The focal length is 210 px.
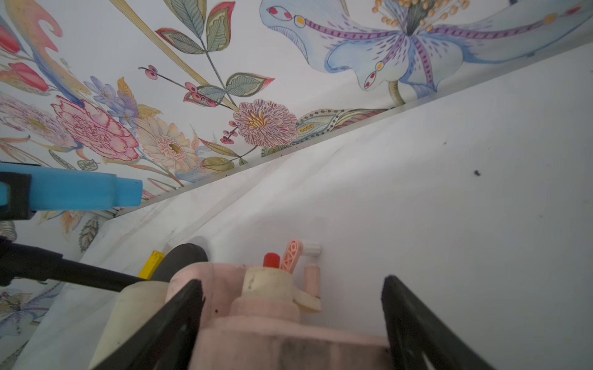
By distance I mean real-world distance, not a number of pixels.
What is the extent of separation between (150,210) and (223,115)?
0.303 meters

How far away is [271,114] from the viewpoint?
0.257 meters

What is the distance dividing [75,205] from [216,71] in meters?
0.168

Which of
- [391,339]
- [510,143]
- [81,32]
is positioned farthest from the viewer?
[81,32]

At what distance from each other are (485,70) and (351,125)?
118 millimetres

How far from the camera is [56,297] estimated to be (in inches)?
20.75

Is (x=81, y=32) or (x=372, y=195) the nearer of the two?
(x=372, y=195)

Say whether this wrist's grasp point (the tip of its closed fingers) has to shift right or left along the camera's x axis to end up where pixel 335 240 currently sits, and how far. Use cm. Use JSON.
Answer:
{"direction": "right", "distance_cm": 3.5}

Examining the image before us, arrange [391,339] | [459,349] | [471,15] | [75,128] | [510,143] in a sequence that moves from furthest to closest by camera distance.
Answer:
[75,128] → [471,15] → [510,143] → [391,339] → [459,349]

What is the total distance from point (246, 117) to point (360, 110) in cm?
14.0

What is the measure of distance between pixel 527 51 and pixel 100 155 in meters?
0.616

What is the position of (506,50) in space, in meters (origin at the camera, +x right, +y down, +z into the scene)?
(0.174, -0.095, 0.165)

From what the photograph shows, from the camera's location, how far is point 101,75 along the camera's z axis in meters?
0.253

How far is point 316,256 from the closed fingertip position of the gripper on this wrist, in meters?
0.071

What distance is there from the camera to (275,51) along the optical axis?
0.647 ft

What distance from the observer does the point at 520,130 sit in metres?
0.127

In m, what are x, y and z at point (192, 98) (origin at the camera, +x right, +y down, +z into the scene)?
(-0.121, -0.092, 0.258)

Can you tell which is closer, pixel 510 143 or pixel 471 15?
pixel 510 143

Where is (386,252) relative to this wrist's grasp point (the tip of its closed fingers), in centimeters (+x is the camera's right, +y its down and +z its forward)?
(6.3, -0.5, 4.0)

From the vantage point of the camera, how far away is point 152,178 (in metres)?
0.447

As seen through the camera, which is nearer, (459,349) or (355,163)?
(459,349)

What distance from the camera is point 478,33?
0.160 m

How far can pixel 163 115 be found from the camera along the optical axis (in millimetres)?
290

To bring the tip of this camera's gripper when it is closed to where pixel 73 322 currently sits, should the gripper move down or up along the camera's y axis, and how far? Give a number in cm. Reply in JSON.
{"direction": "down", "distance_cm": 19.8}

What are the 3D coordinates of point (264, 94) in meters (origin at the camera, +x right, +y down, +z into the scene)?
(-0.028, -0.088, 0.236)

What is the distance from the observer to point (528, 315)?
0.091 metres

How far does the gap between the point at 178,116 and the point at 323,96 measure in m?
0.200
